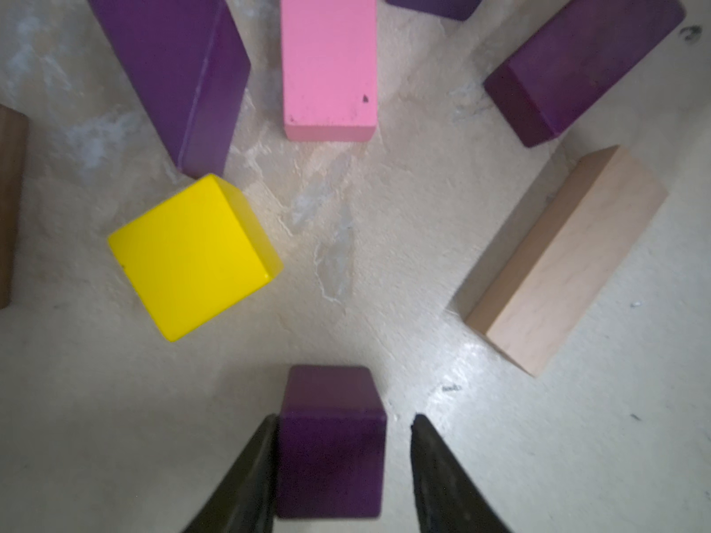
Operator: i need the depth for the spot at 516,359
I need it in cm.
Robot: 10.3 cm
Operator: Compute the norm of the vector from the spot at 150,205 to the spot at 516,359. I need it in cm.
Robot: 13.3 cm
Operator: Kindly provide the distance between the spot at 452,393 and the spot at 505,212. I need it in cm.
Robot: 6.8 cm
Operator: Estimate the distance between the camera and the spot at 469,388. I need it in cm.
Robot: 11.7 cm
